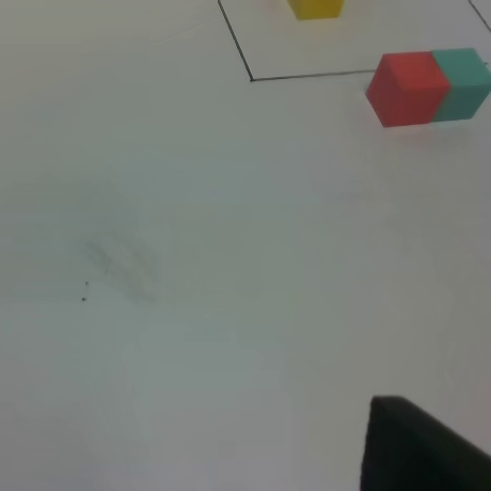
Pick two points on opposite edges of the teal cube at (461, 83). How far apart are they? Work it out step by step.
Actual size ~ 5.2 cm
Opposite edges: (461, 49), (462, 119)
Size in the image = sqrt((462 - 461)**2 + (119 - 49)**2) = 70 px
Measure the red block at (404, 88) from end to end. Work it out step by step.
Actual size ~ 6.1 cm
Opposite edges: (367, 92), (449, 85)
Size in the image = sqrt((449 - 367)**2 + (92 - 85)**2) = 82 px
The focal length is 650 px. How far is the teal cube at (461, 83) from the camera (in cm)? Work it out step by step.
Depth = focal length * actual size / size in the image = 650 * 5.2 / 70 = 48.3 cm
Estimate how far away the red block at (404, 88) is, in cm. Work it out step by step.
Depth = focal length * actual size / size in the image = 650 * 6.1 / 82 = 48.4 cm
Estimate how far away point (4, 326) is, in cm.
38.0
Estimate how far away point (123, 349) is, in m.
0.38
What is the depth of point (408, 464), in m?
0.10
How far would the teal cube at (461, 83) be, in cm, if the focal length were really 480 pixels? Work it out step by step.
Depth = focal length * actual size / size in the image = 480 * 5.2 / 70 = 35.7 cm
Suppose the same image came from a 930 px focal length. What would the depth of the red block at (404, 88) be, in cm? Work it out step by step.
Depth = focal length * actual size / size in the image = 930 * 6.1 / 82 = 69.2 cm
